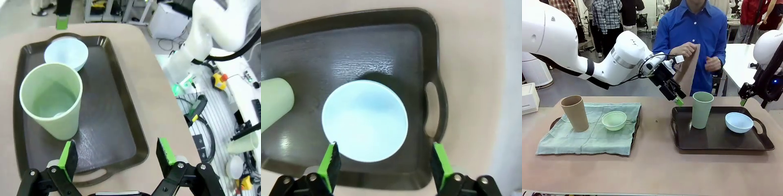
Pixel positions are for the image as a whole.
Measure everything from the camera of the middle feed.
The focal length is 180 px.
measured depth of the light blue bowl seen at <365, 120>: 22.6 centimetres
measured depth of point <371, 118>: 22.5 centimetres
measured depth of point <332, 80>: 27.0 centimetres
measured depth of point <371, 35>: 24.7 centimetres
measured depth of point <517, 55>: 104.7 centimetres
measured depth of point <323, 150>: 30.7 centimetres
